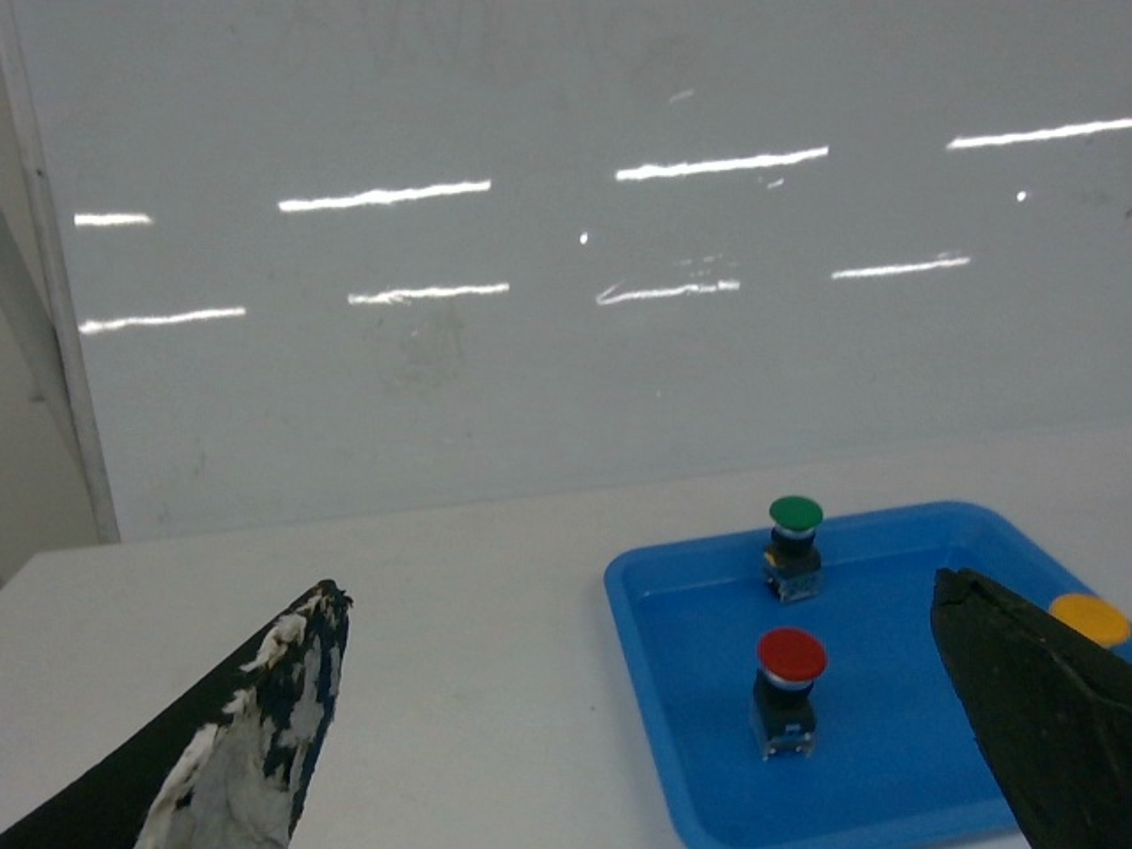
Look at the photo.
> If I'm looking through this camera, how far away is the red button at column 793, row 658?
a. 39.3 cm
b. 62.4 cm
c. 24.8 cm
a
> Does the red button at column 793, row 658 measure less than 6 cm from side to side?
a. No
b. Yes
b
